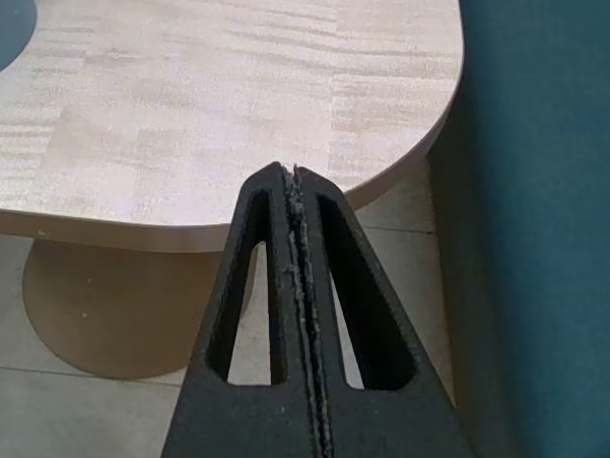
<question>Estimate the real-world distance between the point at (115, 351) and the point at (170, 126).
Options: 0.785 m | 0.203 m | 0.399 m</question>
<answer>0.785 m</answer>
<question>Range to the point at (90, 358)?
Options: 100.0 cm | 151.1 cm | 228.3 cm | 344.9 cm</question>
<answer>100.0 cm</answer>
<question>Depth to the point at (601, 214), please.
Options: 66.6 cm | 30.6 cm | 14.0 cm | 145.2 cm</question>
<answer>66.6 cm</answer>
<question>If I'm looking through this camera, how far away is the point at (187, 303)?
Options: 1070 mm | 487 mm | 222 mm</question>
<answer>1070 mm</answer>
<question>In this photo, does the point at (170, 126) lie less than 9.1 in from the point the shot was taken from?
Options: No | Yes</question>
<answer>No</answer>
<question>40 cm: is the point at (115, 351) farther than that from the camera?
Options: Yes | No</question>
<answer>Yes</answer>
